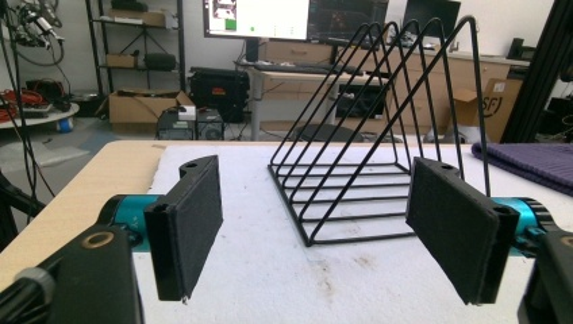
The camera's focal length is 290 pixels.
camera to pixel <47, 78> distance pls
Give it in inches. 103.3 in
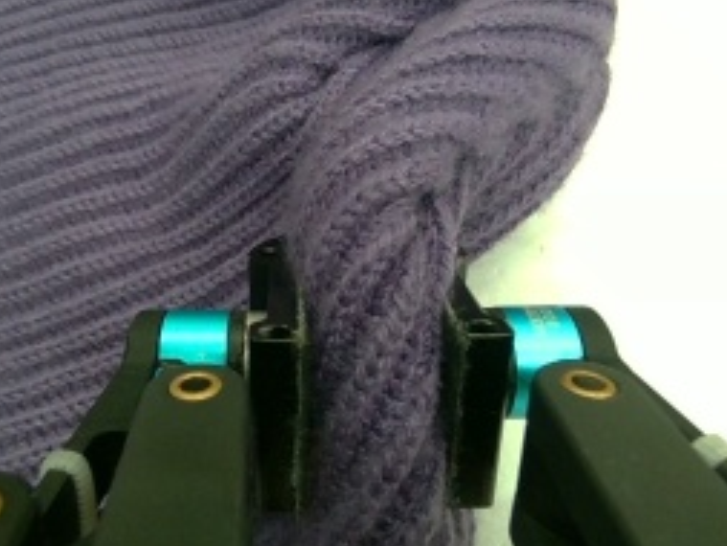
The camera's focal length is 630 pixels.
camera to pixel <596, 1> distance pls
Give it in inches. 4.1 in
